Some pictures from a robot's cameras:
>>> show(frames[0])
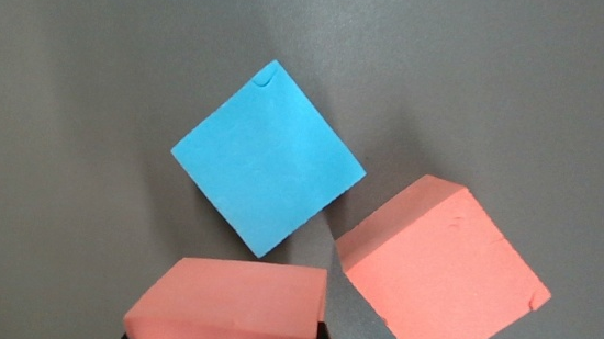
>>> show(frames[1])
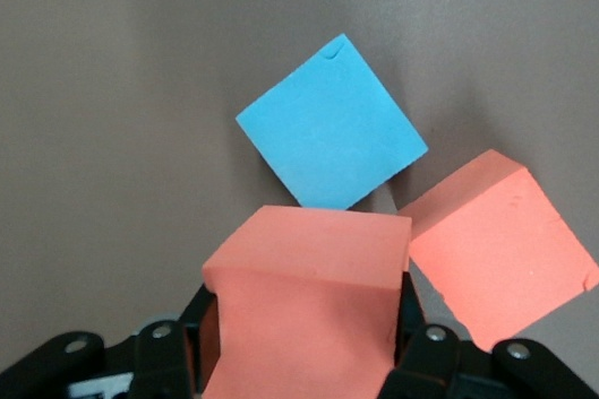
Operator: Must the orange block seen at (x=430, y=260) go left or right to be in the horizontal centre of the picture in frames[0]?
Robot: left
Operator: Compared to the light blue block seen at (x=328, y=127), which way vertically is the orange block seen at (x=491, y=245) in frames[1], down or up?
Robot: down
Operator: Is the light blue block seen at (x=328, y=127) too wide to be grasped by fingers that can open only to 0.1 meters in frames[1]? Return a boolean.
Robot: false
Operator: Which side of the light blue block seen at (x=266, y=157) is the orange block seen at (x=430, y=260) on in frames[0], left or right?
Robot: right
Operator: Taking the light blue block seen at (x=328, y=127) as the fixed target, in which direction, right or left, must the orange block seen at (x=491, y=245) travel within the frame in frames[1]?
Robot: left
